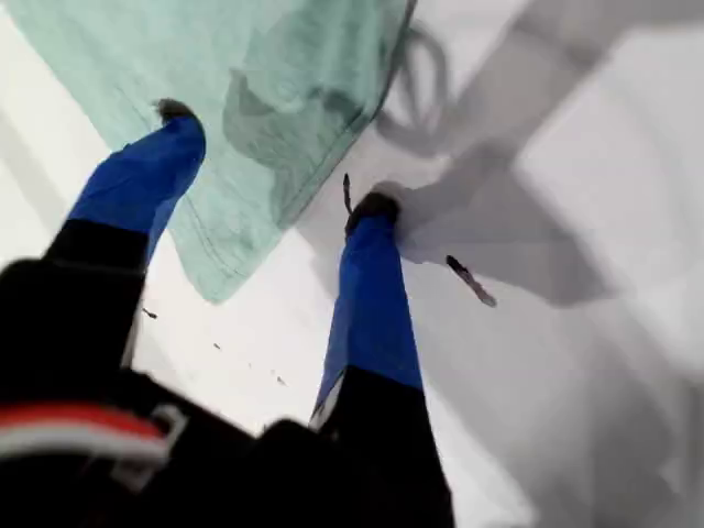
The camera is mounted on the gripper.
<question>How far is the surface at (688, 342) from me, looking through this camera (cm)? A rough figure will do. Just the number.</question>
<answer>12</answer>
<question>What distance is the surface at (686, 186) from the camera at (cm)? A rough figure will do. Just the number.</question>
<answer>10</answer>
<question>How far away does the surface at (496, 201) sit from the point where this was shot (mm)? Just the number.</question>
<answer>130</answer>
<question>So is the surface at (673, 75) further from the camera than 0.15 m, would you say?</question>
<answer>nope</answer>
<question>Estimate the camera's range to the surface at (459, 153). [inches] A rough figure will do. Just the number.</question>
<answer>5</answer>
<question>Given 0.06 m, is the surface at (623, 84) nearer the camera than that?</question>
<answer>nope</answer>
